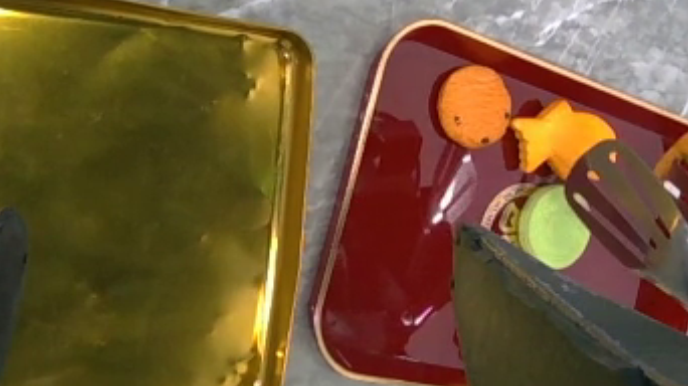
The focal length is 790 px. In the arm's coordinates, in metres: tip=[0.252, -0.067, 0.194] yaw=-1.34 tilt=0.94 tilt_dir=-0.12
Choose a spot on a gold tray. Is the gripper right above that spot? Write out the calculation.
Gold tray: at (141, 129)
Going straight down, the gripper lands at: (59, 177)
Gap right in the picture ~ 0.033 m
Gap up in the picture ~ 0.020 m
Picture right, in the arm's axes = (cos(yaw), sin(yaw)) = (cos(-1.34), sin(-1.34)) = (0.229, -0.973)
Picture up, in the arm's axes = (-sin(yaw), cos(yaw)) = (0.973, 0.229)
Move = gap right * picture right + gap up * picture up = 0.033 * (0.229, -0.973) + 0.020 * (0.973, 0.229) = (0.027, -0.028) m
Goal = tip + move = (0.252, -0.067) + (0.027, -0.028) = (0.279, -0.095) m
Length of the move = sqrt(0.027**2 + (-0.028)**2) = 0.039 m
Lined up (within 0.02 m)? 0.039 >= 0.02, so no
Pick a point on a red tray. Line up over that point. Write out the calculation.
Red tray: at (383, 300)
Going straight down, the gripper lands at: (59, 177)
Gap right in the picture ~ 0.152 m
Gap up in the picture ~ -0.061 m
Picture right, in the arm's axes = (cos(yaw), sin(yaw)) = (cos(-1.34), sin(-1.34)) = (0.229, -0.973)
Picture up, in the arm's axes = (-sin(yaw), cos(yaw)) = (0.973, 0.229)
Move = gap right * picture right + gap up * picture up = 0.152 * (0.229, -0.973) + (-0.061) * (0.973, 0.229) = (-0.025, -0.162) m
Goal = tip + move = (0.252, -0.067) + (-0.025, -0.162) = (0.227, -0.229) m
Length of the move = sqrt((-0.025)**2 + (-0.162)**2) = 0.164 m
Already lined up (within 0.02 m)? 0.164 >= 0.02, so no
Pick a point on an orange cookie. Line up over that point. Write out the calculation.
Orange cookie: at (473, 107)
Going straight down, the gripper lands at: (59, 177)
Gap right in the picture ~ 0.197 m
Gap up in the picture ~ 0.032 m
Picture right, in the arm's axes = (cos(yaw), sin(yaw)) = (cos(-1.34), sin(-1.34)) = (0.229, -0.973)
Picture up, in the arm's axes = (-sin(yaw), cos(yaw)) = (0.973, 0.229)
Move = gap right * picture right + gap up * picture up = 0.197 * (0.229, -0.973) + 0.032 * (0.973, 0.229) = (0.076, -0.184) m
Goal = tip + move = (0.252, -0.067) + (0.076, -0.184) = (0.328, -0.251) m
Length of the move = sqrt(0.076**2 + (-0.184)**2) = 0.199 m
Already lined up (within 0.02 m)? 0.199 >= 0.02, so no
